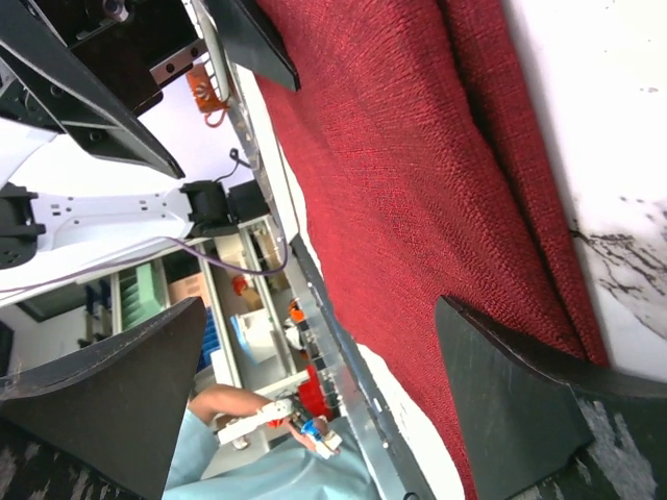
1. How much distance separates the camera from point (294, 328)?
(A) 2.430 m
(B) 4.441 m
(A) 2.430 m
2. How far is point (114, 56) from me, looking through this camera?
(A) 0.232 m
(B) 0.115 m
(A) 0.232 m
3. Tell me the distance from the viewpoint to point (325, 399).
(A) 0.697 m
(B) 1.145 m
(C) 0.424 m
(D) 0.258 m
(B) 1.145 m
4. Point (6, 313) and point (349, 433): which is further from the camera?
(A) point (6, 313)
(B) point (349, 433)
(A) point (6, 313)
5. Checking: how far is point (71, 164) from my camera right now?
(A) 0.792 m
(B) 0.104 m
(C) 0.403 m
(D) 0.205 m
(A) 0.792 m
